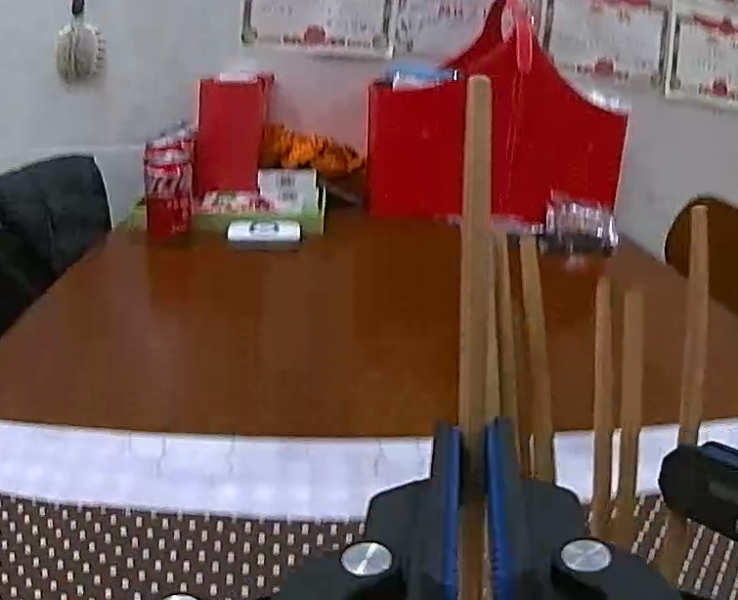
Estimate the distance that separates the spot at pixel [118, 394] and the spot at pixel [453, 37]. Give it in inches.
about 33.4 in
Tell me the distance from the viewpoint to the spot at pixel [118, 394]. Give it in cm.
about 45.5 cm
